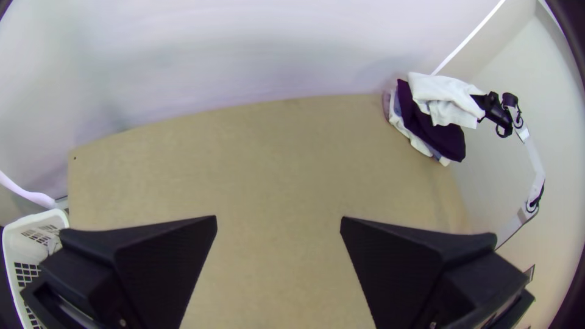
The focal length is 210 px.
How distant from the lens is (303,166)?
466 millimetres

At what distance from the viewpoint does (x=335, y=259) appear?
402 millimetres

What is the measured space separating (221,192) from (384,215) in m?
0.393

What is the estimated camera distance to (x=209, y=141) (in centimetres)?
43.0

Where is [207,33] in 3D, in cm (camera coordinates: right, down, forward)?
(-14.4, -27.7, 34.8)

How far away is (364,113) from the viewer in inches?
23.45

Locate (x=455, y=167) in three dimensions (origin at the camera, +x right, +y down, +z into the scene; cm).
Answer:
(76.8, -0.6, 66.9)

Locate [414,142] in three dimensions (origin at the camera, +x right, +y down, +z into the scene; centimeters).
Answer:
(46.2, -8.9, 60.0)

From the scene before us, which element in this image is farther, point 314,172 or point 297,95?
point 297,95

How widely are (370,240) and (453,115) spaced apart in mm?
688

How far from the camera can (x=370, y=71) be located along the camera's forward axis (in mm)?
674

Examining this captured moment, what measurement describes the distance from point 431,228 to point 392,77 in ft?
2.095

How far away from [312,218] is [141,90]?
19.27 inches

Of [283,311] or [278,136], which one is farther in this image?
[278,136]

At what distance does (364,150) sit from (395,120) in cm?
17.5

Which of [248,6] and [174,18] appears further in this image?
[248,6]

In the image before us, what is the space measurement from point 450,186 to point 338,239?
579 mm

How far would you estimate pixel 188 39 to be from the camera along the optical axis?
343 millimetres

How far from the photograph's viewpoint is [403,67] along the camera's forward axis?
0.705 meters

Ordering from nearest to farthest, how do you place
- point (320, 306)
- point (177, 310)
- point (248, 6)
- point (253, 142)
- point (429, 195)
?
point (177, 310) → point (248, 6) → point (320, 306) → point (253, 142) → point (429, 195)

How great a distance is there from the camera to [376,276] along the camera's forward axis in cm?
7.2

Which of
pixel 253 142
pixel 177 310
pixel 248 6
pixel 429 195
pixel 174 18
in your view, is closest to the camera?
pixel 177 310

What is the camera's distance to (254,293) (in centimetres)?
33.7
